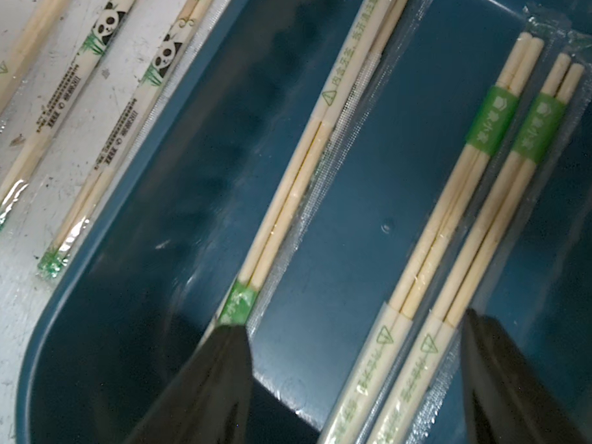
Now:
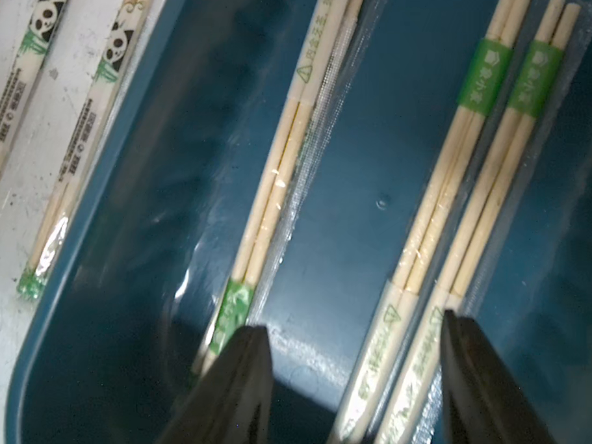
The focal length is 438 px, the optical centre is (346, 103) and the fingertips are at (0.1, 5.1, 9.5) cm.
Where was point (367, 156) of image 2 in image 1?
[377, 181]
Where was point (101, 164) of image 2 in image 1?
[137, 156]
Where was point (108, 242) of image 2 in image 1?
[130, 230]
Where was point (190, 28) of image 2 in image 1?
[233, 46]
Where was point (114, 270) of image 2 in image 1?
[134, 251]
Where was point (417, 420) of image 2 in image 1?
out of view
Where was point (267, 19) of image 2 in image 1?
[301, 46]
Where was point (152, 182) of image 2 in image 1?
[178, 179]
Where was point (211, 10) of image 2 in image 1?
[254, 33]
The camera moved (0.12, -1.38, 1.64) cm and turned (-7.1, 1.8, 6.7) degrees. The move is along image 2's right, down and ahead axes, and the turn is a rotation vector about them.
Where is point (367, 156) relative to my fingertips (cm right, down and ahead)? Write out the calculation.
Same point in image 1: (377, 181)
Lens distortion: small, but non-square pixels can throw off triangulation
Estimated depth ~ 17.7 cm
Right of the camera ~ 0.9 cm
Down from the camera ~ 2.0 cm
From the fingertips = (right, down, depth) - fingertips = (0.9, 2.0, 17.7) - (0.1, 5.1, 9.5) = (0.8, -3.1, 8.2) cm
Would closing now pinch that exact spot? no
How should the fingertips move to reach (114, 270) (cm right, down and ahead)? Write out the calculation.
Same point in image 1: (134, 251)
Lens distortion: small
With the camera's turn undone = (134, 251) rotated by (7.1, -1.8, -6.7) degrees = (140, 218)
Parallax in y = 218 - 270 = -52 px
Pixels from centre = 218 - 103 = 115 px
Depth = (focal length * move down - pixels from centre * move ahead) / parallax = (438 * (-1.38) - 115 * 1.64) / (-52) = (-604.44 - 188.6) / (-52) = -793.04 / (-52) = 15.3 cm
Right of the camera ~ -8.2 cm
Down from the camera ~ 5.4 cm
From the fingertips = (right, down, depth) - fingertips = (-8.2, 5.4, 15.3) - (0.1, 5.1, 9.5) = (-8.3, 0.3, 5.8) cm
Would closing now pinch that exact spot? no
